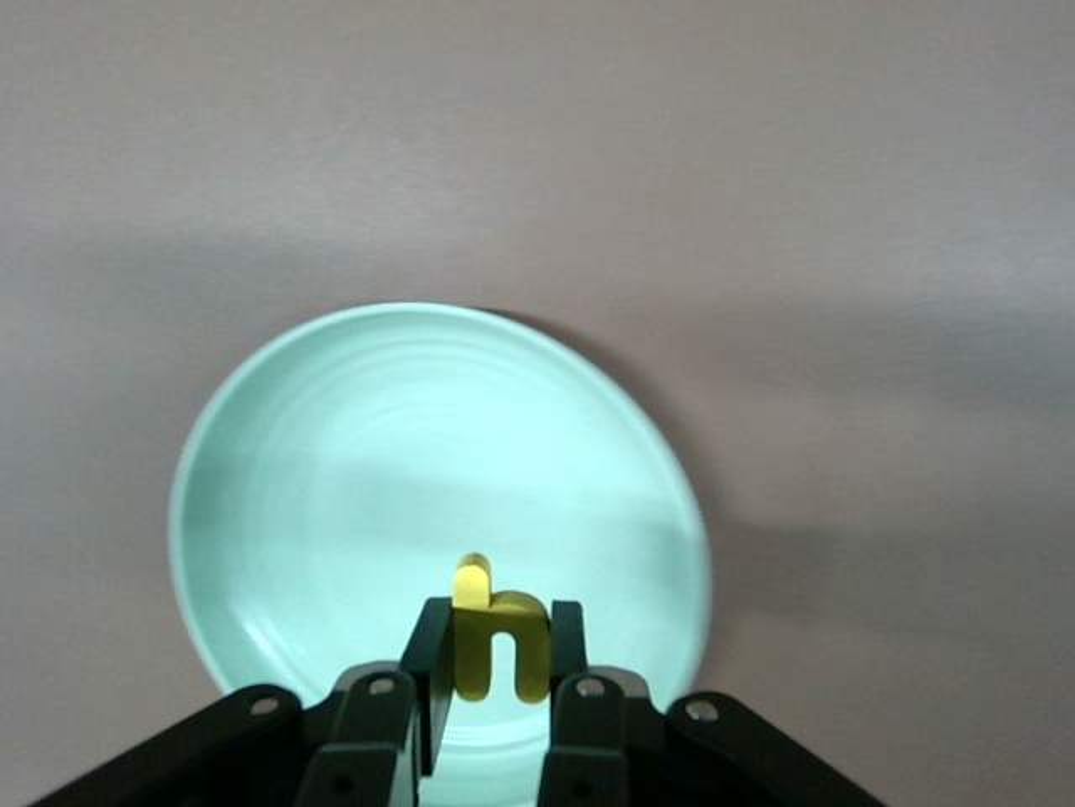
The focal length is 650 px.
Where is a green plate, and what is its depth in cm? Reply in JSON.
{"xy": [397, 437], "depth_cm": 25.0}
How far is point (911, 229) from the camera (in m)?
0.214
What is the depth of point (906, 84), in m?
0.206
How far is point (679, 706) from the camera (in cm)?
11.2
